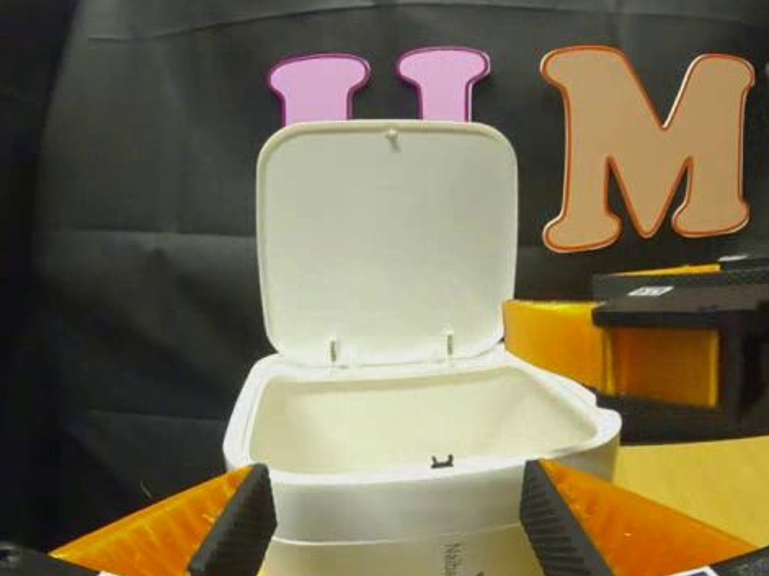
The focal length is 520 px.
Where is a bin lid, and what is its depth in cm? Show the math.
Location: (382, 191)
Edge pixels: (258, 243), (515, 243)
Span in the image = 515 − 258 = 257 px
True span ≈ 18.7 cm
Depth = focal length × true span ÷ span in the image = 520 × 18.7 ÷ 257 = 37.8 cm
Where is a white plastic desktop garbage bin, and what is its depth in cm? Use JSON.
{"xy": [397, 416], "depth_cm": 37.5}
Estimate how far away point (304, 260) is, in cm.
35.8
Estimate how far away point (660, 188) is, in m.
0.642
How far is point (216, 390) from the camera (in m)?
0.739
